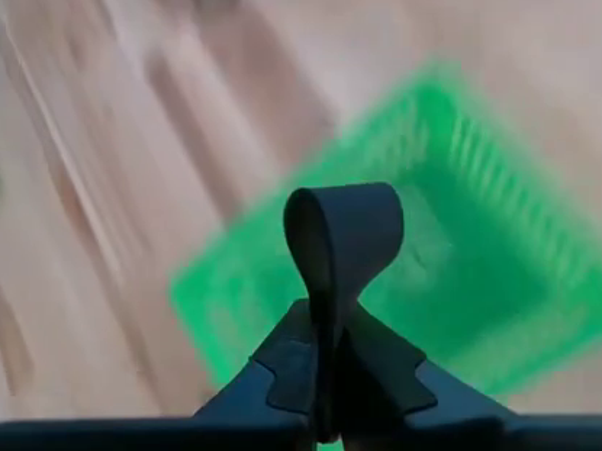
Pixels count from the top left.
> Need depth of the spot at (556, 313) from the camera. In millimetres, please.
192
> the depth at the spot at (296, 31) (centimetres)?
26.9
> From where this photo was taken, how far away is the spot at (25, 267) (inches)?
13.2
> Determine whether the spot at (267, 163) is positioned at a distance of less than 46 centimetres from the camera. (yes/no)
yes
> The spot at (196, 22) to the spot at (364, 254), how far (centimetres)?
25.5
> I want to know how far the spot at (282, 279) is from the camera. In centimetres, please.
25.3
